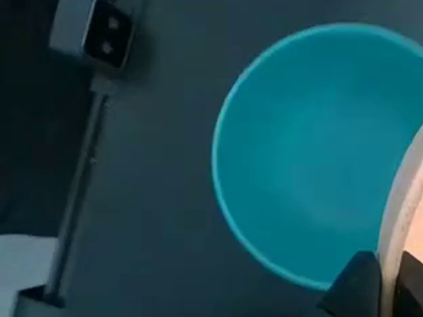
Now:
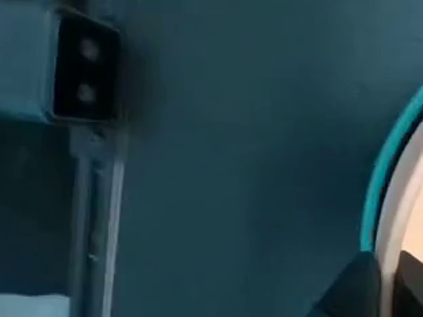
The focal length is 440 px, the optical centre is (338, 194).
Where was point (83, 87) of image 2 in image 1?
[106, 45]
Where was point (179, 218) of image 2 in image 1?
[153, 137]
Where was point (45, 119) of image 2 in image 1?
[80, 56]
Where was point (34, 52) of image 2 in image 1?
[81, 18]
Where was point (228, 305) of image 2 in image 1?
[175, 197]
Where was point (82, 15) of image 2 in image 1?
[112, 4]
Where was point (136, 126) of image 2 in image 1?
[135, 77]
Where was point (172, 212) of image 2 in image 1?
[149, 132]
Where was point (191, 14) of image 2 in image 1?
[178, 12]
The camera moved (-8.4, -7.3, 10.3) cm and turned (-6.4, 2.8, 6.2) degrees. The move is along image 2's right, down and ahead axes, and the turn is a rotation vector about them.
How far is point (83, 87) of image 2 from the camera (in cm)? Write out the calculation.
In image 1: (106, 45)
Lens distortion: small
Without the rotation = (106, 45) rotated by (6.4, -2.8, -6.2) degrees = (48, 12)
Shift in y = 12 - 87 = -75 px
Pixels from centre = 12 - 194 = -182 px
Depth = (focal length * move down - pixels from centre * move ahead) / shift = (440 * (-7.3) - (-182) * 10.3) / (-75) = (-3212 - (-1874.6)) / (-75) = -1337.4 / (-75) = 17.8 cm
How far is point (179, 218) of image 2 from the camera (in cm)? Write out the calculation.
In image 1: (153, 137)
Lens distortion: small
Without the rotation = (153, 137) rotated by (6.4, -2.8, -6.2) degrees = (115, 107)
Shift in y = 107 - 218 = -111 px
Pixels from centre = 107 - 194 = -87 px
Depth = (focal length * move down - pixels from centre * move ahead) / shift = (440 * (-7.3) - (-87) * 10.3) / (-111) = (-3212 - (-896.1)) / (-111) = -2315.9 / (-111) = 20.9 cm
